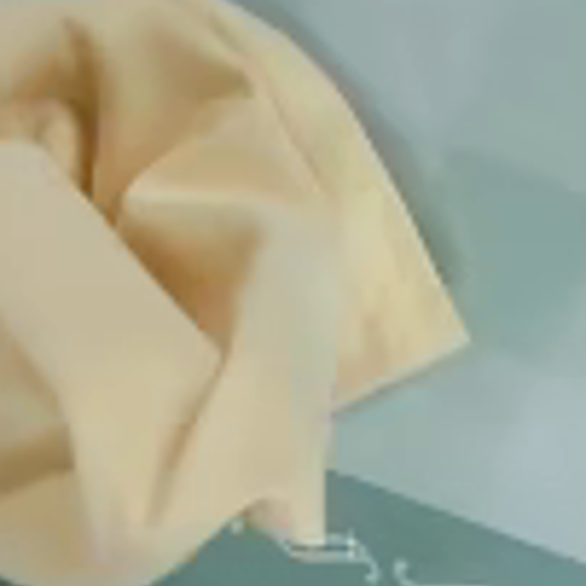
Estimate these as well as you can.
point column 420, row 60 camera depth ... 30.0 centimetres
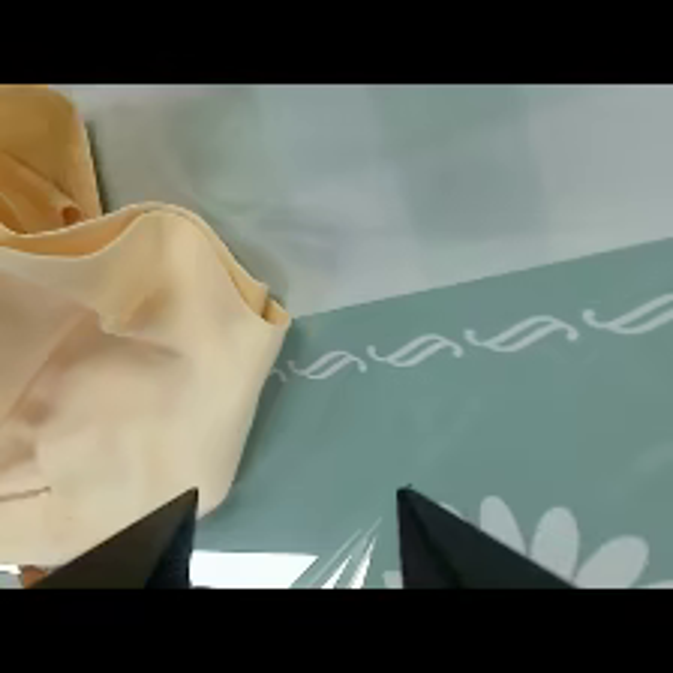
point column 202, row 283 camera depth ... 26.6 centimetres
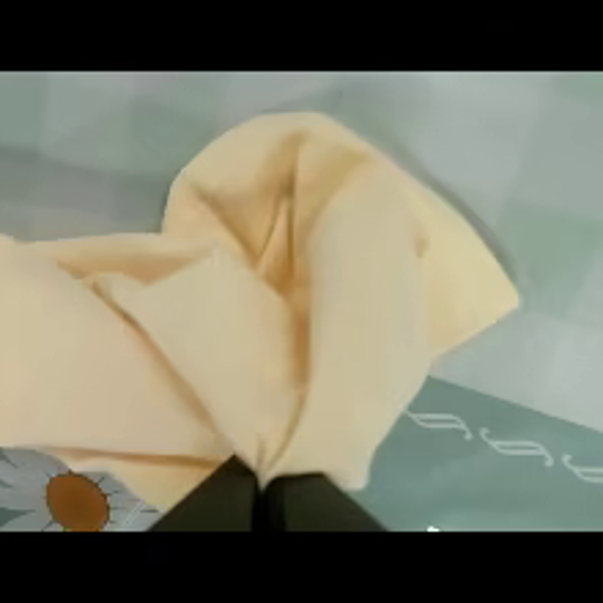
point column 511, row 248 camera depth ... 26.6 centimetres
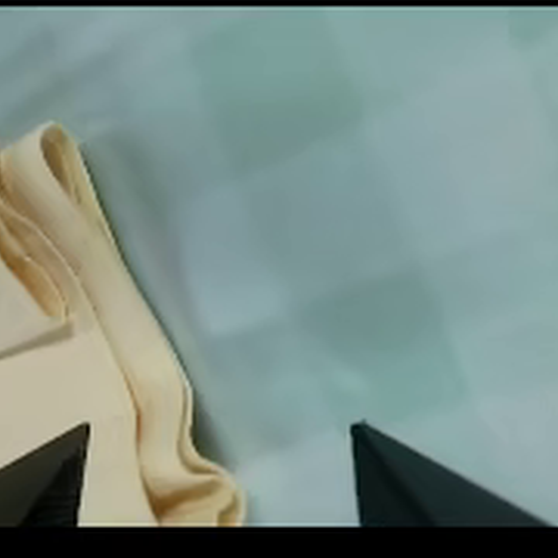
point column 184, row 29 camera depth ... 20.9 centimetres
